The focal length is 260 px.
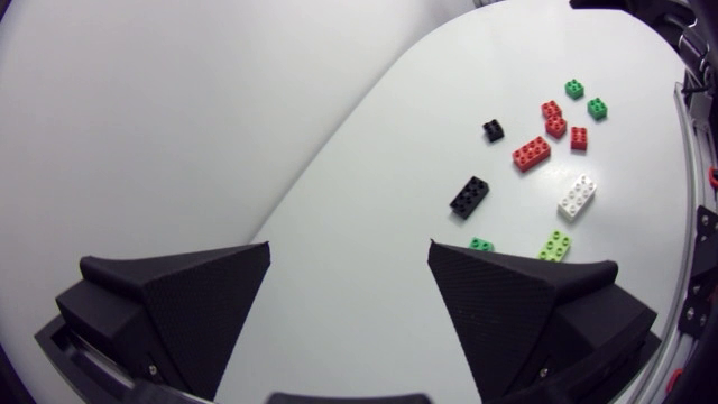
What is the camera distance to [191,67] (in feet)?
1.582

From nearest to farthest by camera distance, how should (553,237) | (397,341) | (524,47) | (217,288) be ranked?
(217,288)
(553,237)
(397,341)
(524,47)

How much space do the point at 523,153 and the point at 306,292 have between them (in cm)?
45.4

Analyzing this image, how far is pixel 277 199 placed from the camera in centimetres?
71.9

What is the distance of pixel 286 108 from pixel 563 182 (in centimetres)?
65.2

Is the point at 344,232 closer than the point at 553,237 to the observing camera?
No

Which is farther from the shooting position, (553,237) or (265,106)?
(265,106)

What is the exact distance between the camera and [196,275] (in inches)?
2.27

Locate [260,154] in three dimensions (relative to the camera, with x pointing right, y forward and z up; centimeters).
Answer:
(-23.1, 65.6, 7.6)

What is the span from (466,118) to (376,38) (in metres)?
0.489

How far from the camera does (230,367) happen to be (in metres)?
0.439

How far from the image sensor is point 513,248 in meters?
0.280

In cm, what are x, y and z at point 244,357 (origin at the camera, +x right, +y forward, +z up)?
(-23.0, 43.8, -39.1)

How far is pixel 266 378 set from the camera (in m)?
0.373

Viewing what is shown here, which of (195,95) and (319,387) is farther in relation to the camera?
(195,95)

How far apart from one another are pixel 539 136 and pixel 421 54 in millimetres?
551

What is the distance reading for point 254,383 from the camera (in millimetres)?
379

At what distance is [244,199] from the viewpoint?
658mm

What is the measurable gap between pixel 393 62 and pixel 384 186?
0.560 meters

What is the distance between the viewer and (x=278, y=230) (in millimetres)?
637

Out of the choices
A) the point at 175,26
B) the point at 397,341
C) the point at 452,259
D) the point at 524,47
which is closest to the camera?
the point at 452,259

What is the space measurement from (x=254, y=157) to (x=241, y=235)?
225 mm

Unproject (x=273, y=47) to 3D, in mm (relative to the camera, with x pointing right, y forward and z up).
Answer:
(-196, 589, 357)
